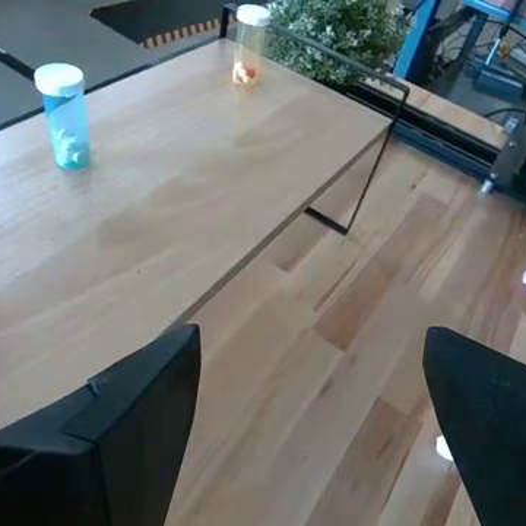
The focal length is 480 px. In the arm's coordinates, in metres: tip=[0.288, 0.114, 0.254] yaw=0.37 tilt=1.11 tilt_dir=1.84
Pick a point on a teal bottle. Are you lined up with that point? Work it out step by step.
Teal bottle: at (66, 113)
Spot straight below the gripper: below the picture
Error right in the picture: about -0.128 m
Error up in the picture: about 0.204 m
Picture right, in the arm's axes = (cos(yaw), sin(yaw)) = (cos(0.37), sin(0.37)) = (0.932, 0.362)
Picture up, in the arm's axes = (-sin(yaw), cos(yaw)) = (-0.362, 0.932)
Move = error right * picture right + error up * picture up = -0.128 * (0.932, 0.362) + 0.204 * (-0.362, 0.932) = (-0.193, 0.144) m
Target = tip + move = (0.288, 0.114) + (-0.193, 0.144) = (0.095, 0.258) m
Distance to move = sqrt((-0.193)^2 + 0.144^2) = 0.241 m
Lined up (within 0.02 m)? 0.241 >= 0.02, so no
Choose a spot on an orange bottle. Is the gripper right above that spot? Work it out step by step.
Orange bottle: at (246, 27)
Spot straight below the gripper: below the picture
Error right in the picture: about -0.026 m
Error up in the picture: about 0.353 m
Picture right, in the arm's axes = (cos(yaw), sin(yaw)) = (cos(0.37), sin(0.37)) = (0.932, 0.362)
Picture up, in the arm's axes = (-sin(yaw), cos(yaw)) = (-0.362, 0.932)
Move = error right * picture right + error up * picture up = -0.026 * (0.932, 0.362) + 0.353 * (-0.362, 0.932) = (-0.152, 0.320) m
Target = tip + move = (0.288, 0.114) + (-0.152, 0.320) = (0.136, 0.434) m
Distance to move = sqrt((-0.152)^2 + 0.320^2) = 0.354 m
Lined up (within 0.02 m)? 0.354 >= 0.02, so no
